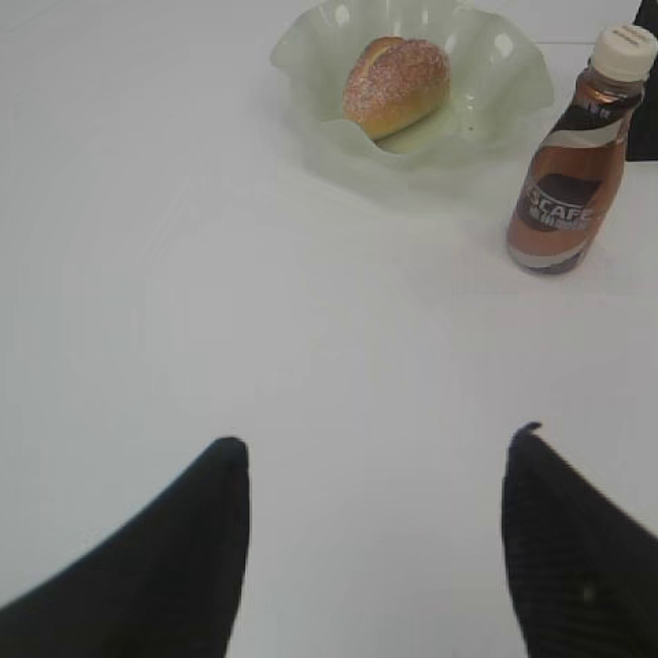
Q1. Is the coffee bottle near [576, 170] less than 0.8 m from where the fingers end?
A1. Yep.

